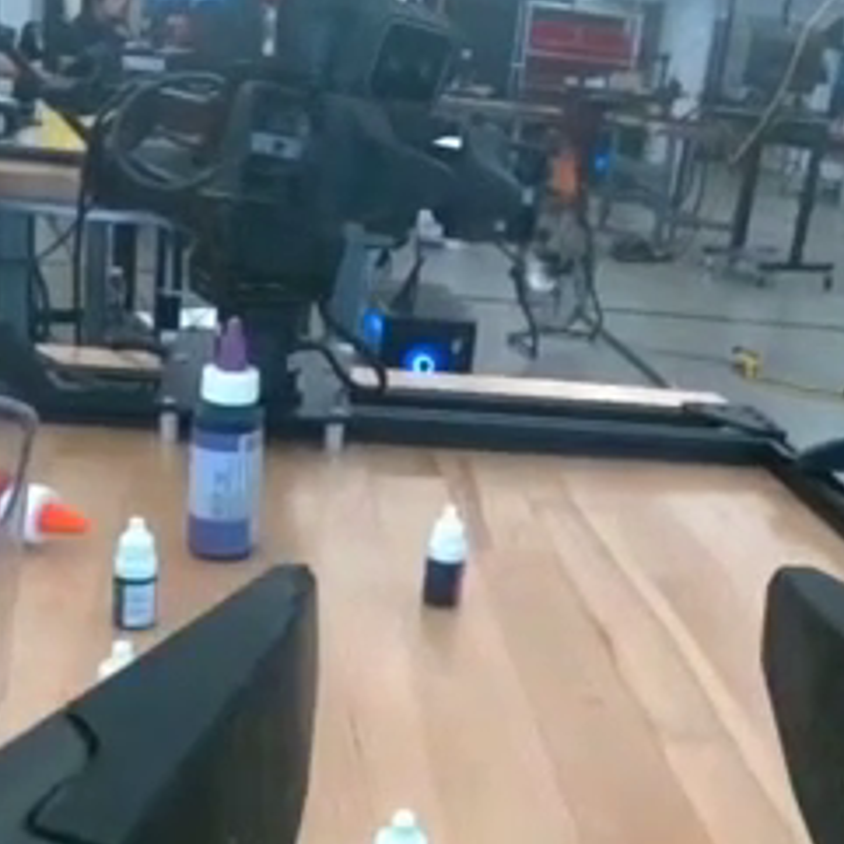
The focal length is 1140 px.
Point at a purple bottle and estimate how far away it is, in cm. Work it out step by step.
Location: (225, 429)
Edge pixels: (225, 327), (225, 558)
Size in pixels = 558 - 327 = 231 px
Actual size ≈ 11.6 cm
Distance = focal length × actual size / size in pixels = 1140 × 11.6 / 231 = 57.2 cm
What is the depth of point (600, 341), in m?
4.083
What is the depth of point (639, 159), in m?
4.882
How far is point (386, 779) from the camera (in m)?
0.416
